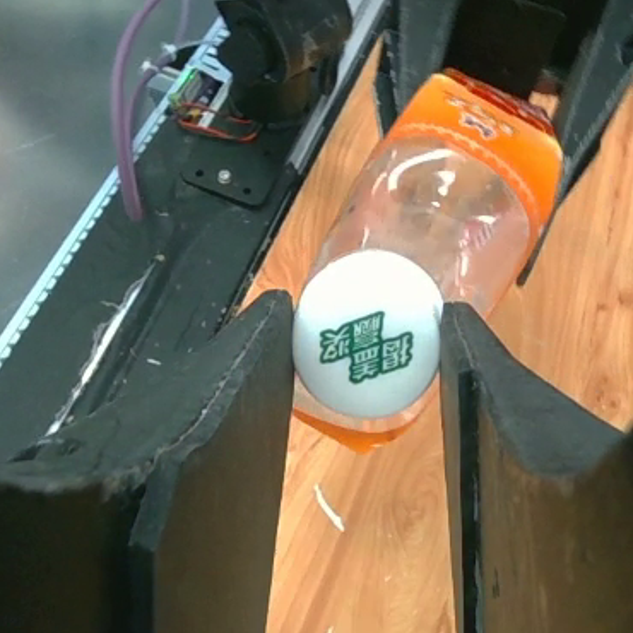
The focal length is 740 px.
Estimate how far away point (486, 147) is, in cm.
18.8
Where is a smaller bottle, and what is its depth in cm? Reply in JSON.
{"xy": [437, 230], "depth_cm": 17.4}
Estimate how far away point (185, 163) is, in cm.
57.9
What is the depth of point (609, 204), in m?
0.631
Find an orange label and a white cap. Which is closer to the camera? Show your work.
Orange label: at (461, 113), depth ≈ 19.4 cm
White cap: at (370, 301), depth ≈ 14.1 cm
Depths: 14.1 < 19.4
Answer: white cap
